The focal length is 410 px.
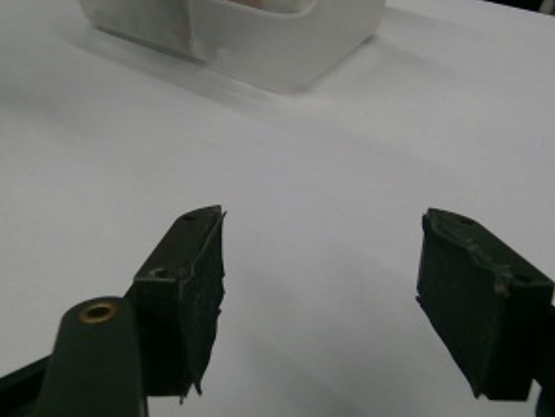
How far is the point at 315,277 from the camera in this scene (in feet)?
0.55

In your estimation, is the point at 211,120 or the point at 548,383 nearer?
the point at 548,383

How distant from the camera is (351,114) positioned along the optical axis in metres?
0.25

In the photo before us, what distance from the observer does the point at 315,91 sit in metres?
0.27

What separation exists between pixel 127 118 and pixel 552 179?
238mm

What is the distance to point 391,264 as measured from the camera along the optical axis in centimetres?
17.2

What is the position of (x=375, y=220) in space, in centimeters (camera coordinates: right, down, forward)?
(4.5, 0.6, 18.8)

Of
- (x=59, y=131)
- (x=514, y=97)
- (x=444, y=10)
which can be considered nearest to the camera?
(x=59, y=131)

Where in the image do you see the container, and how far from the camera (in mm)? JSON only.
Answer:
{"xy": [260, 27], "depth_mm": 234}

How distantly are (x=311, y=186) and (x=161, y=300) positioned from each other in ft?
0.47

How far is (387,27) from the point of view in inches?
13.31

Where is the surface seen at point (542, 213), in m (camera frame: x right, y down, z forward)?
(0.125, 0.002, 0.191)

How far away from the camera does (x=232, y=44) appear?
10.09 inches

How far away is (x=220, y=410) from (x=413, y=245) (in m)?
0.10

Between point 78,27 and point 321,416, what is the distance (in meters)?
0.35

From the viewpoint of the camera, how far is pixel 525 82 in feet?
0.91

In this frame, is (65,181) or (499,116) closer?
(65,181)

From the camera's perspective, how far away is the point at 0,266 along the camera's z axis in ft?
0.57
